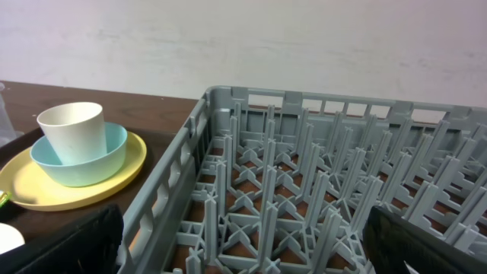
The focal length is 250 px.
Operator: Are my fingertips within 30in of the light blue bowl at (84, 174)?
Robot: Yes.
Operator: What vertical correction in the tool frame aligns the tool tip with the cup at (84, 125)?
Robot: 1.8in down.
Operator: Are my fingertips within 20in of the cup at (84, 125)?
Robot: Yes.
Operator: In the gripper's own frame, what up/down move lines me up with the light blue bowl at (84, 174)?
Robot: 4.2in down.
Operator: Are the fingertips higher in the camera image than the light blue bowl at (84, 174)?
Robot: No.
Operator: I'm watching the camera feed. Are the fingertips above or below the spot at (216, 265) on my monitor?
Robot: Above.
